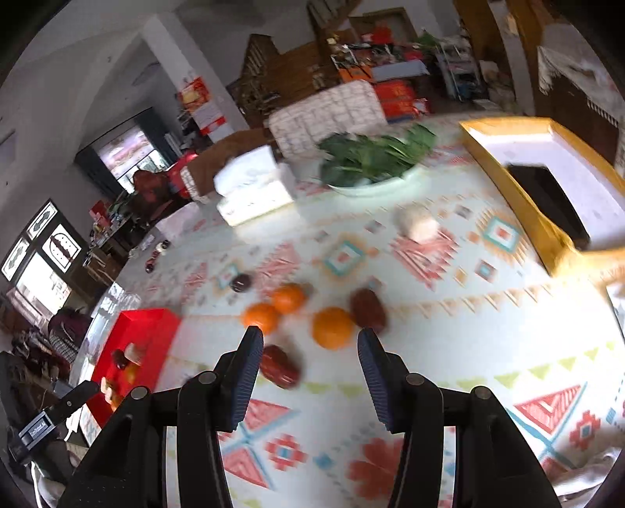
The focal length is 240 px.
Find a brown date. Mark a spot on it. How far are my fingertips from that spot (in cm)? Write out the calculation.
Where the fingertips would meet: at (310, 335), depth ≈ 12.9 cm
Brown date: at (368, 306), depth ≈ 19.0 cm
Forward = object depth - fingertip depth = 19.0 - 12.9 = 6.1 cm
Right of the fingertips ≈ 4.8 cm
Down from the fingertips ≈ -0.7 cm
Straight-line distance = sqrt(forward^2 + right^2 + down^2) = sqrt(6.1^2 + 4.8^2 + (-0.7)^2) = 7.8 cm
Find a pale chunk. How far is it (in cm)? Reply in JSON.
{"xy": [419, 226], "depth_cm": 21.7}
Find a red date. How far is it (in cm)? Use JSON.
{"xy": [279, 367], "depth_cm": 18.8}
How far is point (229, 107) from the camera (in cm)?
218.1
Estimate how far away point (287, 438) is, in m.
0.16
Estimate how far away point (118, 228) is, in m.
2.98
